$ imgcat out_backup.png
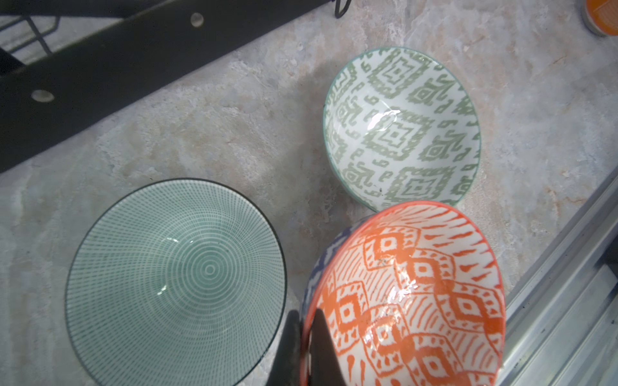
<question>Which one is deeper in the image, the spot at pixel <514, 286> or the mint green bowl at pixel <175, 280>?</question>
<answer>The spot at pixel <514, 286>.</answer>
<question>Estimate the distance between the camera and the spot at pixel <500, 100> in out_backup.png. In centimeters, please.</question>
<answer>~23.6 cm.</answer>
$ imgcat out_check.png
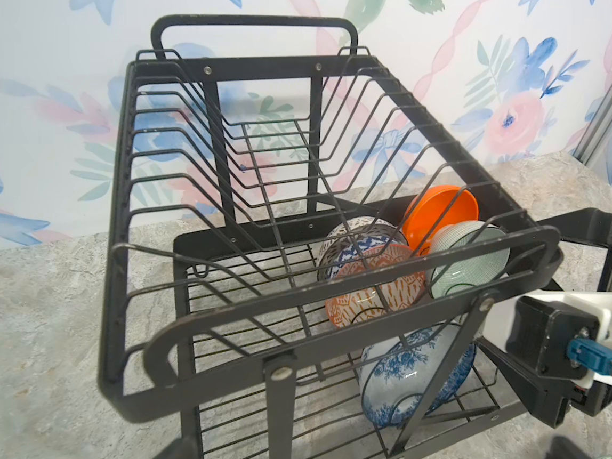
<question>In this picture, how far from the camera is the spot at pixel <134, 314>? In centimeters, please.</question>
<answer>~44.6 cm.</answer>
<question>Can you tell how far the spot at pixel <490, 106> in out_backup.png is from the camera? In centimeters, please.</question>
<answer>~23.3 cm.</answer>
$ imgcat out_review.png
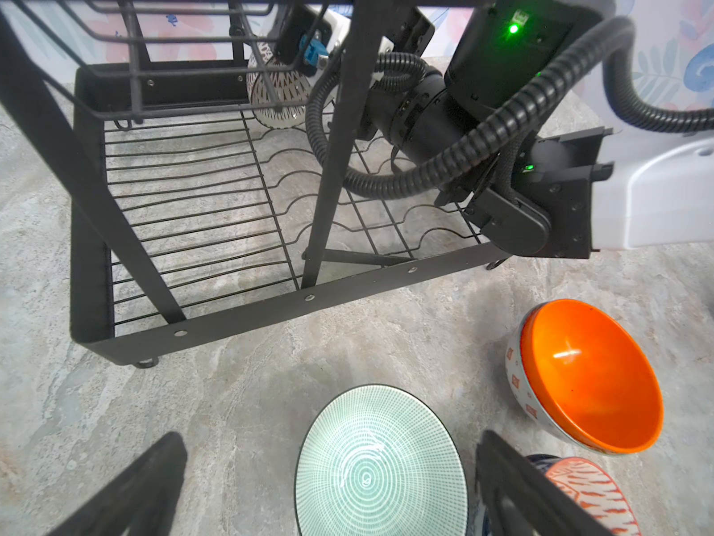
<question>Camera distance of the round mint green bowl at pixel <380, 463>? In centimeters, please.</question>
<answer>~23.3 cm.</answer>
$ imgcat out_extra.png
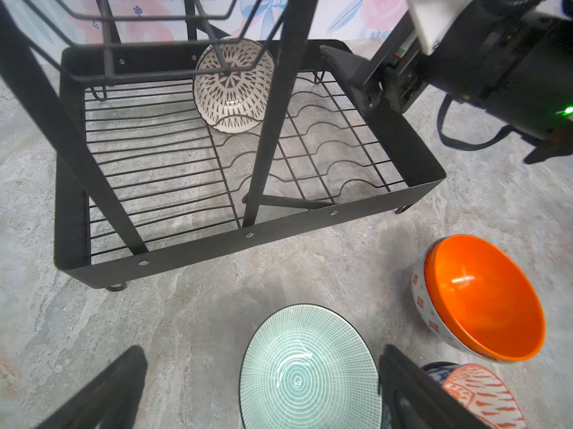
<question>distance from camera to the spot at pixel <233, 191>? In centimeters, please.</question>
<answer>~31.3 cm.</answer>
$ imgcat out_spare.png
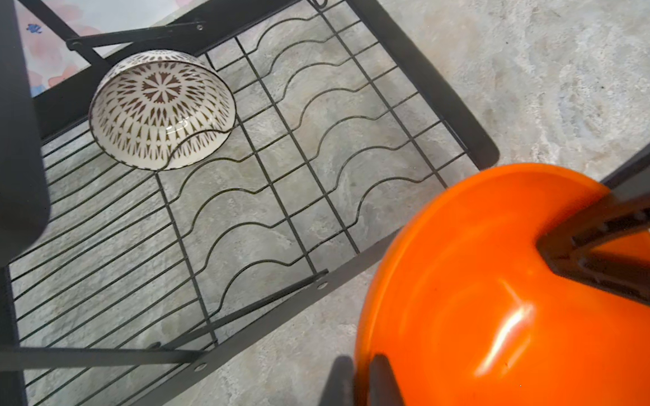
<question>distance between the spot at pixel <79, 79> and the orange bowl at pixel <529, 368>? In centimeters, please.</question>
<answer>~42.1 cm.</answer>
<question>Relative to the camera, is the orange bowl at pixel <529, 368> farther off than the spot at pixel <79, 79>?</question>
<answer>No.</answer>
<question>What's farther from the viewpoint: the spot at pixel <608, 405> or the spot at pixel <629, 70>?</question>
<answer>The spot at pixel <629, 70>.</answer>
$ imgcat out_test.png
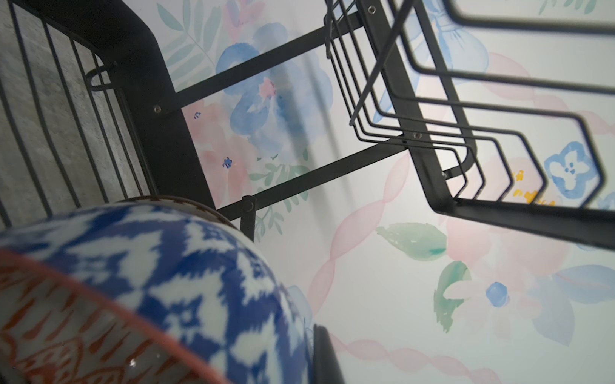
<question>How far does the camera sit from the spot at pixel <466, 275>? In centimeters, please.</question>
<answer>~32.8 cm.</answer>
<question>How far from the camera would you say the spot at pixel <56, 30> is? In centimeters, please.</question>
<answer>~18.0 cm.</answer>
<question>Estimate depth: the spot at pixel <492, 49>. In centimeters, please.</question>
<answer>~31.3 cm.</answer>
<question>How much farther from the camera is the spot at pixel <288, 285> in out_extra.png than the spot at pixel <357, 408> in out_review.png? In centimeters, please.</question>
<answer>5.4 cm.</answer>
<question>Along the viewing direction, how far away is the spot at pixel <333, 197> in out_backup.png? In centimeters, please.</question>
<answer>~19.7 cm.</answer>
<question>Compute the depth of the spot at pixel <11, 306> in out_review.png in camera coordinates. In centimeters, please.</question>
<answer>~22.6 cm.</answer>
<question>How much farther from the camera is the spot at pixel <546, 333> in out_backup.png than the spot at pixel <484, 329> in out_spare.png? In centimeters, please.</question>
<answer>7.3 cm.</answer>
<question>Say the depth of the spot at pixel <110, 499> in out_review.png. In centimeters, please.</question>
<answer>~6.1 cm.</answer>
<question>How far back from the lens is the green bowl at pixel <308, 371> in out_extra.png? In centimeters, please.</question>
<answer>~22.7 cm.</answer>
